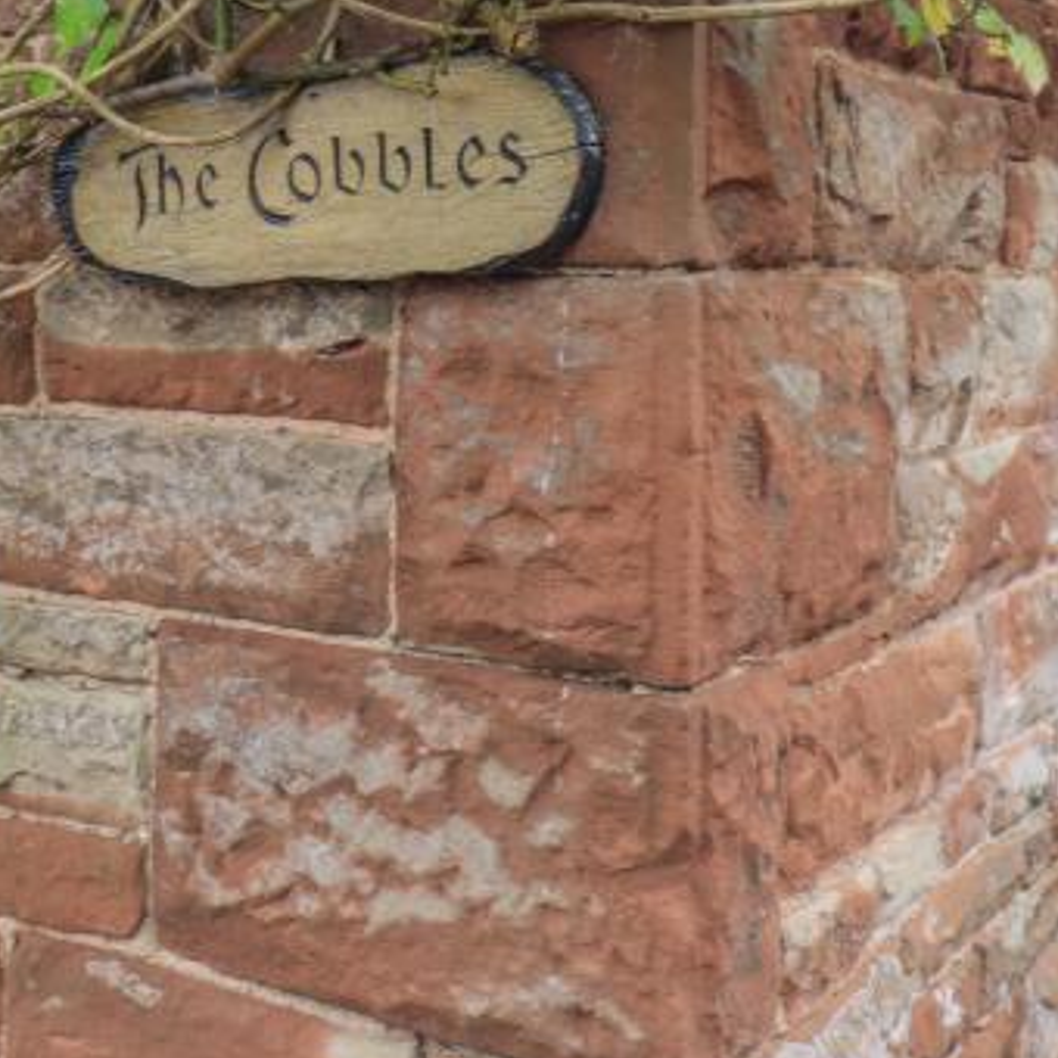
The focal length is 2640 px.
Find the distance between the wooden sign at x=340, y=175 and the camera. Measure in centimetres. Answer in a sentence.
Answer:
The camera sees the wooden sign at x=340, y=175 at a depth of 140.8 cm.
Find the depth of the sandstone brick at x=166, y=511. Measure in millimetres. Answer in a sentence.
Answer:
From where the picture was taken, the sandstone brick at x=166, y=511 is about 1505 mm away.
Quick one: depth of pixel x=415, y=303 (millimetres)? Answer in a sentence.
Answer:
The camera sees pixel x=415, y=303 at a depth of 1407 mm.
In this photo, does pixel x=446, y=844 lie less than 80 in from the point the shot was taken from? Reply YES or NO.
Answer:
YES
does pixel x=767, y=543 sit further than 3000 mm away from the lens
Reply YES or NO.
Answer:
NO
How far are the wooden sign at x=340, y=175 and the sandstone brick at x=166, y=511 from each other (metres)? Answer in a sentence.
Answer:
The distance from the wooden sign at x=340, y=175 to the sandstone brick at x=166, y=511 is 0.233 m.
